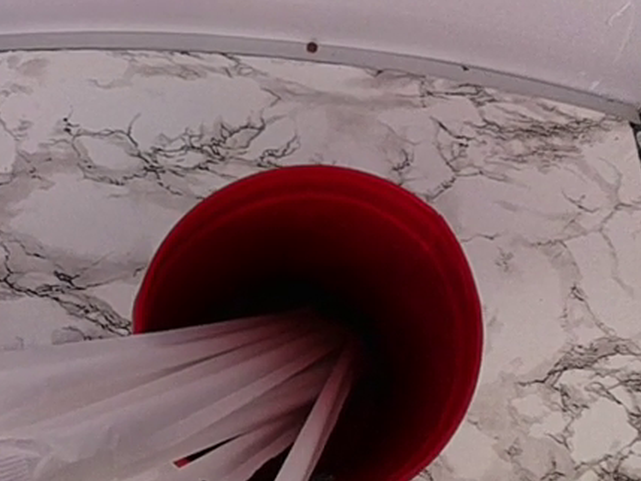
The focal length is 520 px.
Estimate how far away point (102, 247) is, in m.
0.317
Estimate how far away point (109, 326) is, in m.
0.298
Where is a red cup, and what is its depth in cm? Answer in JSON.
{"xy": [332, 239], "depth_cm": 19.8}
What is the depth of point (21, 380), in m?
0.091
